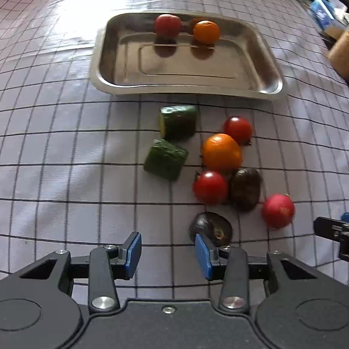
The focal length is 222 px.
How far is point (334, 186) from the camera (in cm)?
25.4
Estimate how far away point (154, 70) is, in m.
0.270
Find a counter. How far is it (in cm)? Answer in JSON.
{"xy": [19, 140], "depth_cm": 22.3}
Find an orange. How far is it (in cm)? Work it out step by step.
Pixel: (221, 152)
Opposite edges: (221, 133), (221, 173)
Size in the image = 173 − 133 = 40 px
True size ≈ 4.1 cm
Depth = focal length × true size / size in the image = 222 × 4.1 / 40 = 22.8 cm
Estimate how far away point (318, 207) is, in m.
0.242
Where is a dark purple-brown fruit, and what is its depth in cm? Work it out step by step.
Pixel: (245, 187)
Opposite edges: (240, 211), (247, 167)
Size in the image = √((247 − 240)² + (211 − 167)²) = 45 px
True size ≈ 4.5 cm
Depth = focal length × true size / size in the image = 222 × 4.5 / 45 = 22.2 cm
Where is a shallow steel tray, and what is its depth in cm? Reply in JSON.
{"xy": [120, 65], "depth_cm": 26.5}
